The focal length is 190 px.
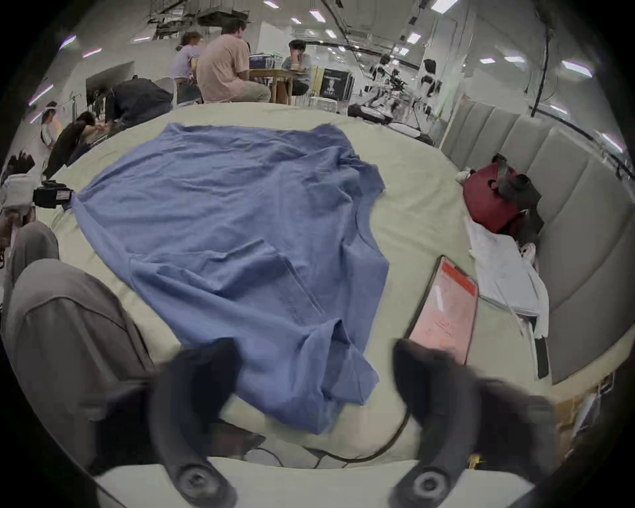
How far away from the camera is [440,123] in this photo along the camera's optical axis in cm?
228.1

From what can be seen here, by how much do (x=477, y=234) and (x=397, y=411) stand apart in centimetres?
35.4

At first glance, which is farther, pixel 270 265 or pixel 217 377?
pixel 270 265

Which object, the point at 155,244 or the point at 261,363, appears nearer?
the point at 261,363

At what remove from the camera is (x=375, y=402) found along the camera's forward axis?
0.373 ft

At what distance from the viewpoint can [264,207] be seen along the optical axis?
222 mm

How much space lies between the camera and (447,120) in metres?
2.09

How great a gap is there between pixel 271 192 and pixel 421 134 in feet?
9.56

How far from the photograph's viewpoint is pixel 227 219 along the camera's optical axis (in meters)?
0.20

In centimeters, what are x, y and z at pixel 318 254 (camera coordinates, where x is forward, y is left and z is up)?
(19.0, -0.1, -0.1)

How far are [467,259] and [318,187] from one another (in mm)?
257

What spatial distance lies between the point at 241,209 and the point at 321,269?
12.4cm

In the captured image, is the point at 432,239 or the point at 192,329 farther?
the point at 432,239

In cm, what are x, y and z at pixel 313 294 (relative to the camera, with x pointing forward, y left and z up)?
(16.4, 0.4, -3.5)

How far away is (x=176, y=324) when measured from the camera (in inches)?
4.71

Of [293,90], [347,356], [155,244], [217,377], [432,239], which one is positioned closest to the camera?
[217,377]

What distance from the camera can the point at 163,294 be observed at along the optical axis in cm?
13.1

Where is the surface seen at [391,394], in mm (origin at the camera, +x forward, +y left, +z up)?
(119, -61, -115)

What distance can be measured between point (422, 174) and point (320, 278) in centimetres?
43.7

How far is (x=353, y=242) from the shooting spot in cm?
21.0

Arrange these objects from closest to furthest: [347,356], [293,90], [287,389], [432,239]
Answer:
[287,389], [347,356], [432,239], [293,90]

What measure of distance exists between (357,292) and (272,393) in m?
0.11

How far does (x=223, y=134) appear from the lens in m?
0.34
